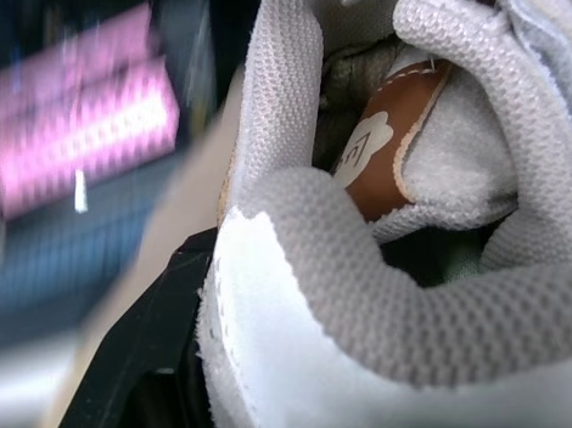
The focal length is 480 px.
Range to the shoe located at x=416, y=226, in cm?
Roughly 6.9 centimetres
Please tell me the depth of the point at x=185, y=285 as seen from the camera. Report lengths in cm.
Roughly 7.3 centimetres
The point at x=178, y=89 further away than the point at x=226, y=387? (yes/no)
Yes
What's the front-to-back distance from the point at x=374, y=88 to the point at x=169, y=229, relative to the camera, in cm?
Roughly 31.2 centimetres
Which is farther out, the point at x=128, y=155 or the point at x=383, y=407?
The point at x=128, y=155
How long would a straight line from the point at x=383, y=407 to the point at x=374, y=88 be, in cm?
Roughly 5.9 centimetres
